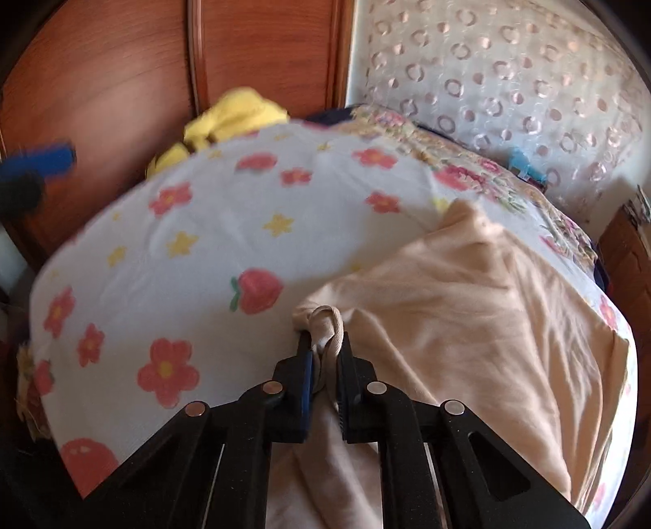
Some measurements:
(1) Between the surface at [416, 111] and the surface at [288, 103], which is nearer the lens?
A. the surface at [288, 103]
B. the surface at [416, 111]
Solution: A
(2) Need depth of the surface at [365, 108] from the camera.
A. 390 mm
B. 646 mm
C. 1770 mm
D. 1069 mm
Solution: D
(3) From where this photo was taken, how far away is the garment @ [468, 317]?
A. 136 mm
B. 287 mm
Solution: A
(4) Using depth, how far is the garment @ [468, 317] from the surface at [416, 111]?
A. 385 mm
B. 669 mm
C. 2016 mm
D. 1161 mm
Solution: C
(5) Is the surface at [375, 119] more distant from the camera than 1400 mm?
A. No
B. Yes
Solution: A
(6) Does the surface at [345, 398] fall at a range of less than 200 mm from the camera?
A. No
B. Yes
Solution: B
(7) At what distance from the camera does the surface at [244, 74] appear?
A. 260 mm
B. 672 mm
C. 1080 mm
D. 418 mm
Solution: B
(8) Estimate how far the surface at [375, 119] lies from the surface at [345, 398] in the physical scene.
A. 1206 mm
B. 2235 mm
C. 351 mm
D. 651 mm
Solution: A
